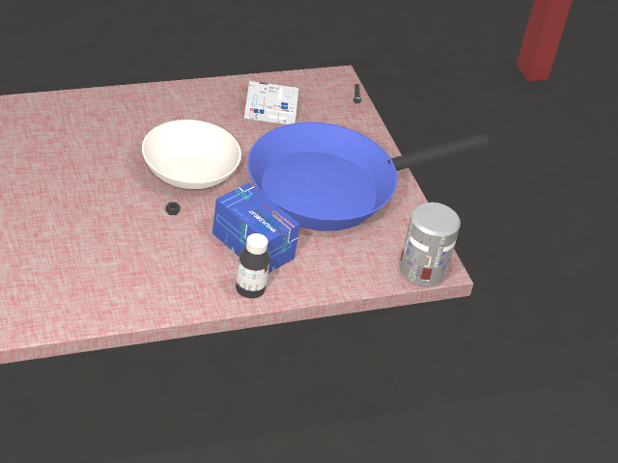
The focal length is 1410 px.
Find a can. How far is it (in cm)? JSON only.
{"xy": [429, 243], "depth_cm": 207.1}
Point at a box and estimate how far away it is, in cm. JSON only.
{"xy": [271, 102], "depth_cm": 237.6}
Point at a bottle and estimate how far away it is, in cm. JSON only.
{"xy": [253, 267], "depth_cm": 202.2}
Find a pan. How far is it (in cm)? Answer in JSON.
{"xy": [334, 172], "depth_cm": 229.7}
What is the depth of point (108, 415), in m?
2.664
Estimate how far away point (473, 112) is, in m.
3.528
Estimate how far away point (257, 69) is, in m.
3.540
